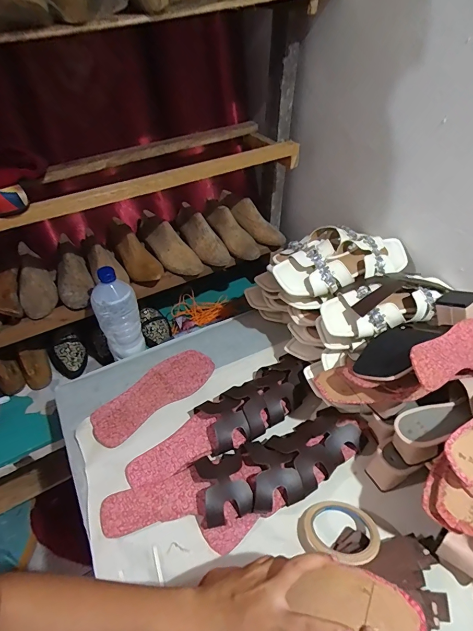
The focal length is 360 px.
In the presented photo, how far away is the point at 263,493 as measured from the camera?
0.518 meters

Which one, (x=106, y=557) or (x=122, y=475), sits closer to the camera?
(x=106, y=557)

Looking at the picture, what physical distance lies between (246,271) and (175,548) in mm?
817

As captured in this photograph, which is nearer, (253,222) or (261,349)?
(261,349)

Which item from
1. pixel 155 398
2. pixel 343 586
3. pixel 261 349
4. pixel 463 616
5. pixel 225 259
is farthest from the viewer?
pixel 225 259

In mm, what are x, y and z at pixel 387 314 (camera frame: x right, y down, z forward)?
(239, -1, 569)

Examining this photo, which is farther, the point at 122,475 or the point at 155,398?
the point at 155,398

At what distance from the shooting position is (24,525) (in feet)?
3.823

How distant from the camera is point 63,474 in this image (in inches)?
45.45

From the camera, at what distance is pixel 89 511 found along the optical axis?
52.6 centimetres

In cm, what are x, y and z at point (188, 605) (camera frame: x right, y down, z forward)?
(-4.6, 27.7, 34.3)

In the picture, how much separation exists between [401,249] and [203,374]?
0.458 meters

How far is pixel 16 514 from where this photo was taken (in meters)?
1.159

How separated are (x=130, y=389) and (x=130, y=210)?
53.9cm

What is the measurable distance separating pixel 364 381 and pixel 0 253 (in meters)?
0.792

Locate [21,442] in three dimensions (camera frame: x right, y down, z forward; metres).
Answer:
(-0.465, 0.275, 0.779)

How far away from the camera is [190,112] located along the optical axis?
1008 millimetres

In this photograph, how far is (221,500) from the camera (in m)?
0.514

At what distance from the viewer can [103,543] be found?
0.502m

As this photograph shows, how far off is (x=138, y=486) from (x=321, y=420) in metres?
0.319

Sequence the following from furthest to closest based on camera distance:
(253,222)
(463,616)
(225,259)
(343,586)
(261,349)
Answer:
(253,222) → (225,259) → (261,349) → (463,616) → (343,586)

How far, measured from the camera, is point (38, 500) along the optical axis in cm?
117.4

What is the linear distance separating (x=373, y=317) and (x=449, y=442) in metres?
0.208
